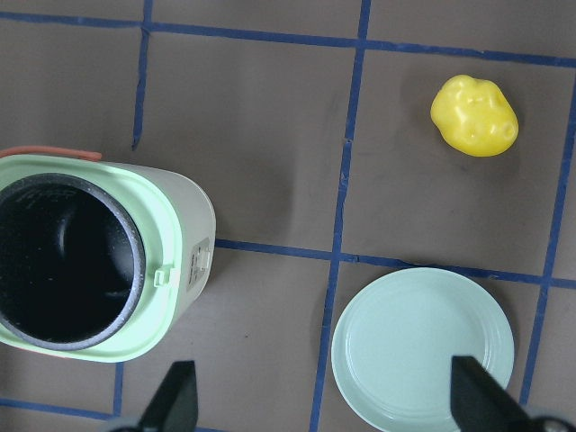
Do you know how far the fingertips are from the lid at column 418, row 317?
35 cm
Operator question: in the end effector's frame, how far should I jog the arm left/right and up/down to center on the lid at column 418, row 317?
right by 14 cm and down by 9 cm
